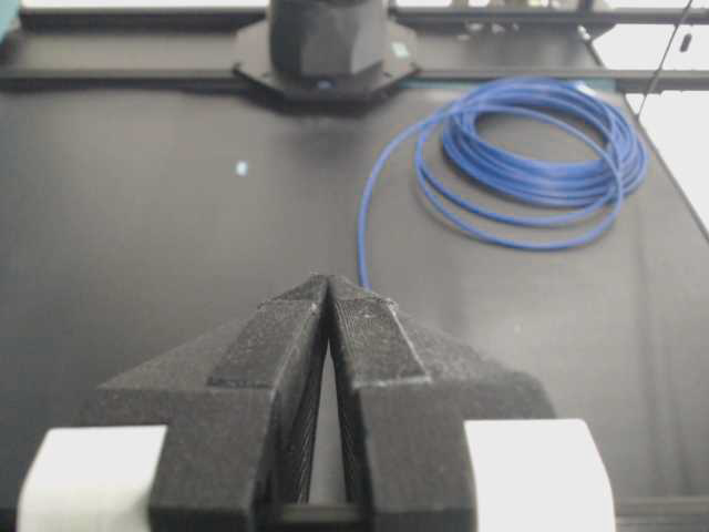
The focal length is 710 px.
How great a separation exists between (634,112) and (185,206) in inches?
16.08

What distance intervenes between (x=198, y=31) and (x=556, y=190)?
421 mm

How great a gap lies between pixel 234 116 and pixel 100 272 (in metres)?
0.222

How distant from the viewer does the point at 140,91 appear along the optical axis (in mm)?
675

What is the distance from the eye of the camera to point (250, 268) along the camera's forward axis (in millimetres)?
480

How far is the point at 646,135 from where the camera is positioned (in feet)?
2.015

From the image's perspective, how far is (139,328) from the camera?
437mm

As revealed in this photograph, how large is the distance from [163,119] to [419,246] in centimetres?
27.9

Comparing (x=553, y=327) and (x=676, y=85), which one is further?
(x=676, y=85)

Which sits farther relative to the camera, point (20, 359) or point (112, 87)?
point (112, 87)

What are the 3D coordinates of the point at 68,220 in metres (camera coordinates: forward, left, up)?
(0.520, 0.202, 0.031)

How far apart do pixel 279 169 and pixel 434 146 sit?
134 millimetres

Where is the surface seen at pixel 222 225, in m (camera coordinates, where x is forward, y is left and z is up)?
(0.516, 0.088, 0.026)

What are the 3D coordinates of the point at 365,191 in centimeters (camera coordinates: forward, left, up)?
(54.8, -1.8, 5.5)

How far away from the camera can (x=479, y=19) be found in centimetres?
75.4

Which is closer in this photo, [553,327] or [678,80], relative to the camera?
[553,327]

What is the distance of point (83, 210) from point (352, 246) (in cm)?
20.6

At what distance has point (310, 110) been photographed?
648 mm

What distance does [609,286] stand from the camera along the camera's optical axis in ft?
1.552

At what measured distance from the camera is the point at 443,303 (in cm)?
46.0

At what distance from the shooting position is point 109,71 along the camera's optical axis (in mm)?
671
